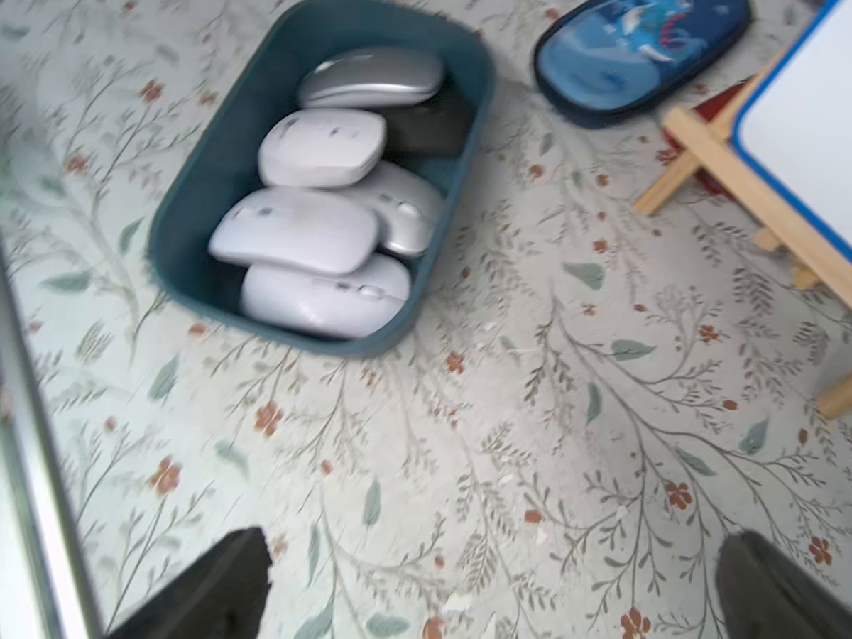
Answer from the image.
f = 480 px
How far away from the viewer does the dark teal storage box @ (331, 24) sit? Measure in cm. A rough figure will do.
about 36 cm
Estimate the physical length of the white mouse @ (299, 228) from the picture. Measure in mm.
about 102 mm
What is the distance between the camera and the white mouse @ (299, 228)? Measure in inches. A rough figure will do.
about 12 in
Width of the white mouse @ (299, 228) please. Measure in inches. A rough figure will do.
about 2 in
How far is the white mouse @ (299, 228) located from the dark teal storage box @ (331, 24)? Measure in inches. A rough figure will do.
about 6 in
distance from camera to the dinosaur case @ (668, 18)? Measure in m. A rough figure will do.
about 0.40 m
